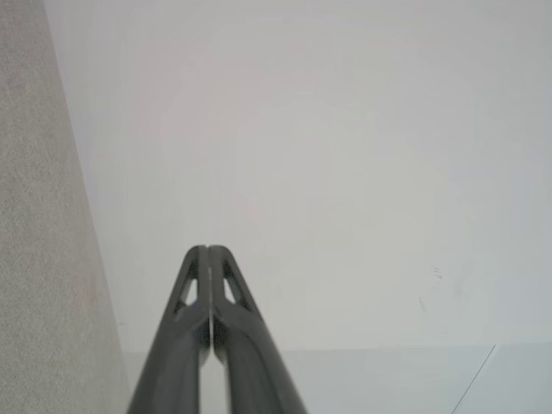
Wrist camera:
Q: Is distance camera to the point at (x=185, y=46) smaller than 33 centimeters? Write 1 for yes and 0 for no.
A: 0
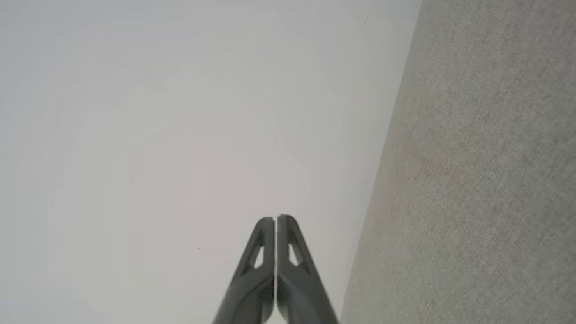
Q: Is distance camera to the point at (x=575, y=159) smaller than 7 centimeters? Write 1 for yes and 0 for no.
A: 0
